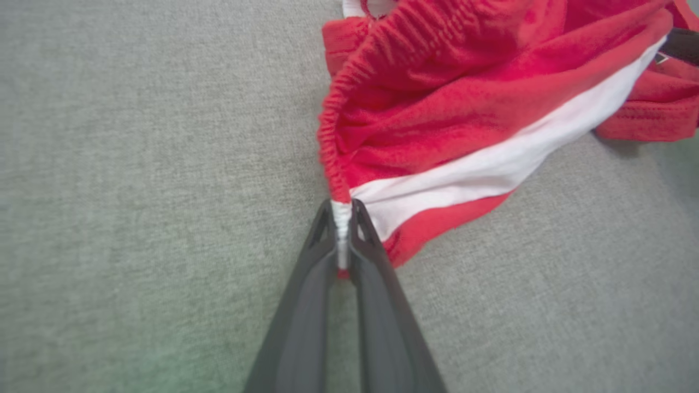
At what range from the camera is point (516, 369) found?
97mm

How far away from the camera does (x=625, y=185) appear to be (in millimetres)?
147

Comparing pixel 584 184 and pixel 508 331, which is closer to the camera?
pixel 508 331

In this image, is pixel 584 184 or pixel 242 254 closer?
pixel 242 254

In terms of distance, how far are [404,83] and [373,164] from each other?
31 mm

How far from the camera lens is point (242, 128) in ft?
0.366

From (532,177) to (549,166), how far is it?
1.5 centimetres

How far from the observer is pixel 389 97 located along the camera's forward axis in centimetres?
9.7

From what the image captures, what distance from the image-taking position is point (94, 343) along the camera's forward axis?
7.4 centimetres

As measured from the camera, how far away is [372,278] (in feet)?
0.225

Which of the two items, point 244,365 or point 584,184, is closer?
point 244,365

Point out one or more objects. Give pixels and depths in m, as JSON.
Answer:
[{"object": "garment", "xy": [437, 109], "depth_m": 0.096}]

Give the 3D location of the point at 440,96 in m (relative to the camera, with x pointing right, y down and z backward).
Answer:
(0.033, -0.033, -0.096)

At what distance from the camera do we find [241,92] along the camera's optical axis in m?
0.120

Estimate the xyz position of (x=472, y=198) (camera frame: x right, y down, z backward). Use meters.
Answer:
(0.053, 0.005, -0.114)

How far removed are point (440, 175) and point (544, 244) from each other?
2.51 inches

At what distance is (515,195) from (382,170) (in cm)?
7.1

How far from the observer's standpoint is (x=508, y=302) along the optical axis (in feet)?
0.349
